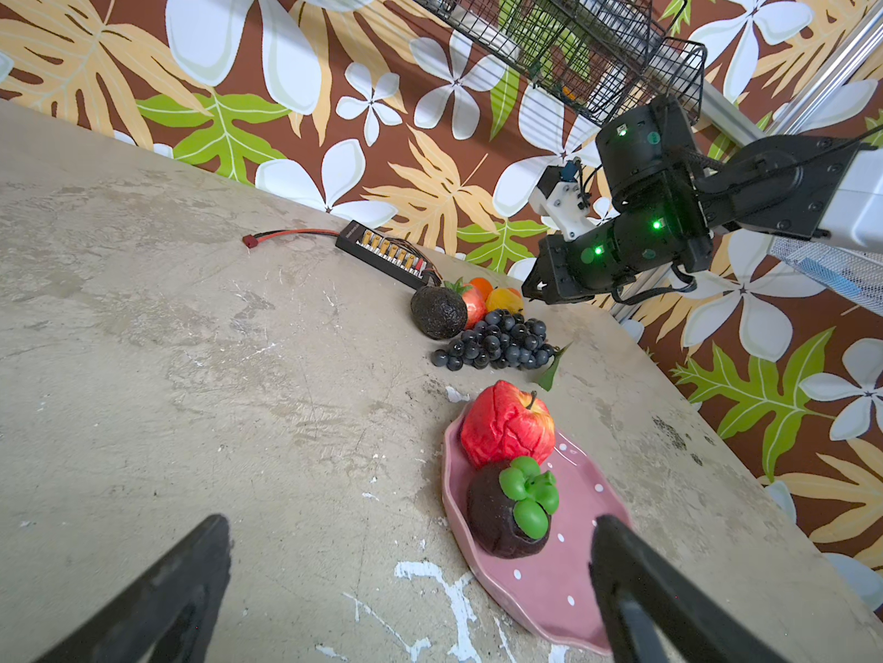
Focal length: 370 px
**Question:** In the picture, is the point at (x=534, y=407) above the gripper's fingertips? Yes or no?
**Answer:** yes

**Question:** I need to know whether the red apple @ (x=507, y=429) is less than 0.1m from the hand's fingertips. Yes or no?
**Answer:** no

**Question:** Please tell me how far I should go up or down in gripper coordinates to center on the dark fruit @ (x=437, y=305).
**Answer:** down: 8.2cm

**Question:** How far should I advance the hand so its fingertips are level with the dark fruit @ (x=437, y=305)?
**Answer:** 32.7cm

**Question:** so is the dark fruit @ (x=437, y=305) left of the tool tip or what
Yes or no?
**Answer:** no

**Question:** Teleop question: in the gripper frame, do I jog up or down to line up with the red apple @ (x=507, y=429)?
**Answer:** down

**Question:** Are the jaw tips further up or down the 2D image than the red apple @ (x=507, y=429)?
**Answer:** down

